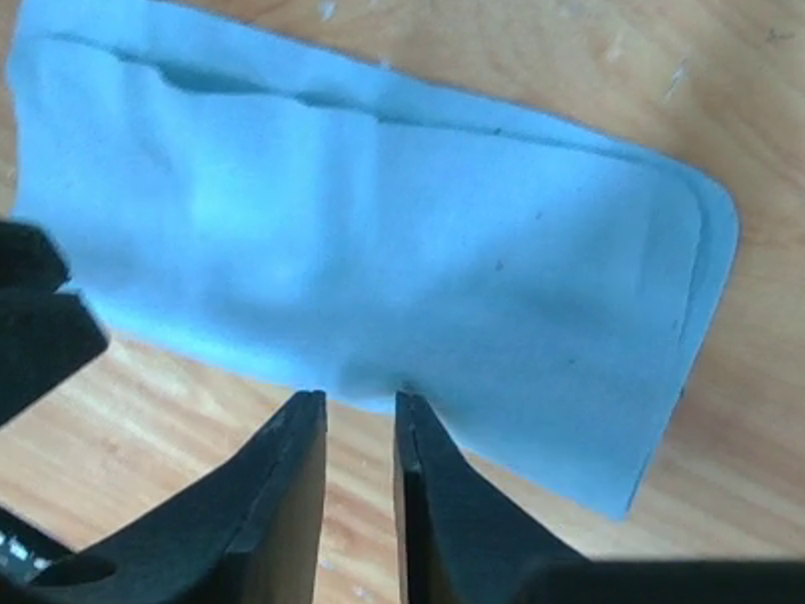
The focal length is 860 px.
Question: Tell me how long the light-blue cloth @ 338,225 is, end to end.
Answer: I'd guess 14.0 cm.

